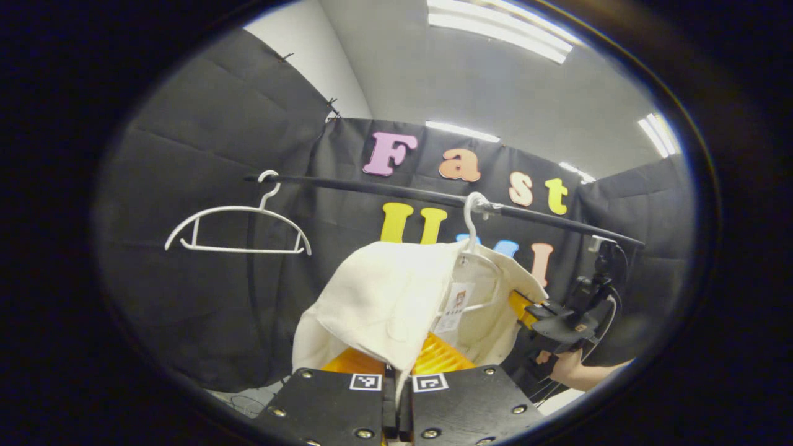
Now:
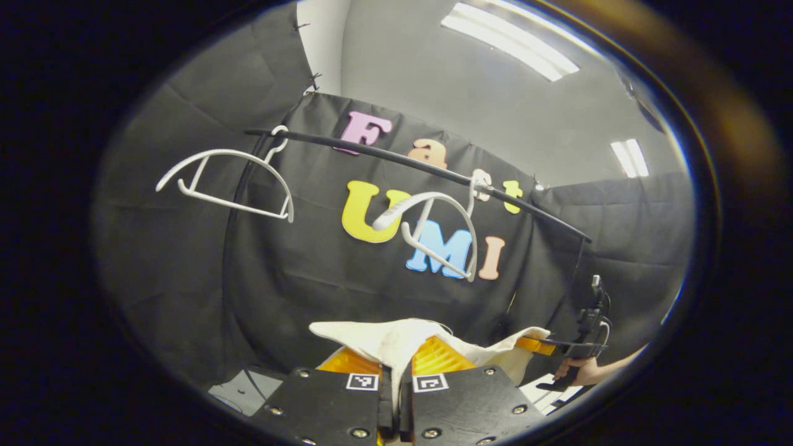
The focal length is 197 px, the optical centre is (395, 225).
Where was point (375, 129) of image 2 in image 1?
[401, 147]
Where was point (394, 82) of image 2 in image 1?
[419, 92]
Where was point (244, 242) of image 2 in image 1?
[290, 266]
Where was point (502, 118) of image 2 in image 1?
[534, 109]
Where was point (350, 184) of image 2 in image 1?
[386, 207]
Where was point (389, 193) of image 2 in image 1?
[424, 212]
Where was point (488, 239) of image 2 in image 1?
[534, 246]
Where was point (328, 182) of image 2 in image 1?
[364, 206]
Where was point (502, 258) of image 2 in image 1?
[550, 265]
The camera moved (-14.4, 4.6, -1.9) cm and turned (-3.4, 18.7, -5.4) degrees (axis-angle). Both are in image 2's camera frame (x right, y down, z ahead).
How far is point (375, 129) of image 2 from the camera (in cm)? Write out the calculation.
In image 1: (401, 147)
Lens distortion: too large to triangulate
Depth ≈ 108.6 cm
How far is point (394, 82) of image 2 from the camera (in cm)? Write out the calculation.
In image 1: (419, 92)
Lens distortion: too large to triangulate
Depth ≈ 200.4 cm
